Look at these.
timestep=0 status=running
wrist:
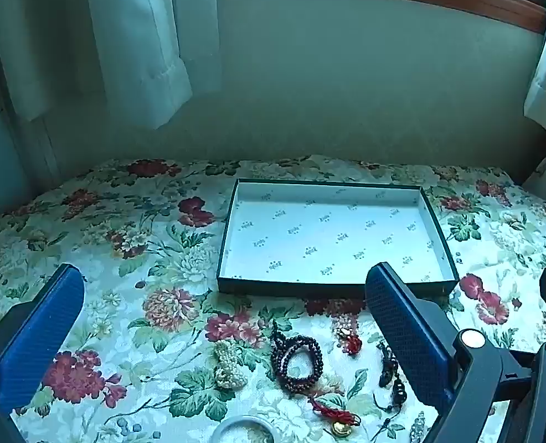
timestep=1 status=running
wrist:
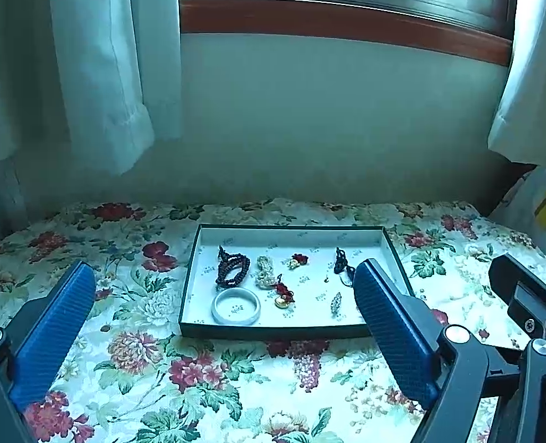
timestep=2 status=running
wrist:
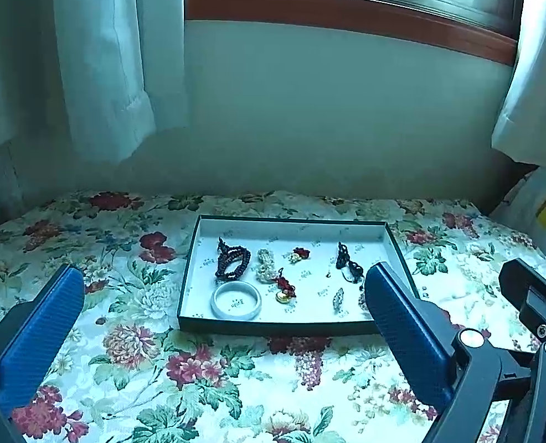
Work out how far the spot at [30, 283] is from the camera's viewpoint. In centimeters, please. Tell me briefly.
Roughly 42.4cm from the viewpoint.
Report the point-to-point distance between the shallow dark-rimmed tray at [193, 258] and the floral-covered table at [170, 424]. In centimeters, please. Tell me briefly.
Around 25.2cm, point to point.
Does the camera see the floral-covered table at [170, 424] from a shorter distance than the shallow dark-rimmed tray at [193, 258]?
Yes.
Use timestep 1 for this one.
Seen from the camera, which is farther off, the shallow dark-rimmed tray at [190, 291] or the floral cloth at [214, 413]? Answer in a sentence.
The shallow dark-rimmed tray lies farther out.
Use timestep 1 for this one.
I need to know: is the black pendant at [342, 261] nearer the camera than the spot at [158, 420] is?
No.
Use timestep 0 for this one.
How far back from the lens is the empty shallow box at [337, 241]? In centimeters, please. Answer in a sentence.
Its depth is about 51.6cm.
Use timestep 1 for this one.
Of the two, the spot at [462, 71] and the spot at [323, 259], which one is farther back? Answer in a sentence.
The more distant is the spot at [462, 71].
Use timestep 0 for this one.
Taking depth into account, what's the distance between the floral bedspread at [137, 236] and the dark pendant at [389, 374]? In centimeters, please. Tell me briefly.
Close to 41.1cm.
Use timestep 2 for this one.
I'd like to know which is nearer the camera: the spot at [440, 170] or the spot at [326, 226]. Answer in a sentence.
The nearer one is the spot at [326, 226].
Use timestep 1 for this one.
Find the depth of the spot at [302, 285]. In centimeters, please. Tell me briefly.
Approximately 52.4cm.
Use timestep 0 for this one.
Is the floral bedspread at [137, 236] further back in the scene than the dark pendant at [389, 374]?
Yes.
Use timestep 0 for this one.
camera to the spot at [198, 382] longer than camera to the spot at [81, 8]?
No.
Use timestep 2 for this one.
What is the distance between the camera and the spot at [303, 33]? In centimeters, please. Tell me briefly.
Around 58.0cm.
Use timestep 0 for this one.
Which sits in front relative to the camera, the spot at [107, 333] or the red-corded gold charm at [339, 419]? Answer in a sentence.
That's the red-corded gold charm at [339, 419].
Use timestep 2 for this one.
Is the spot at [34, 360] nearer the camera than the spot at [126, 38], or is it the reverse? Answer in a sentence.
The nearer one is the spot at [34, 360].
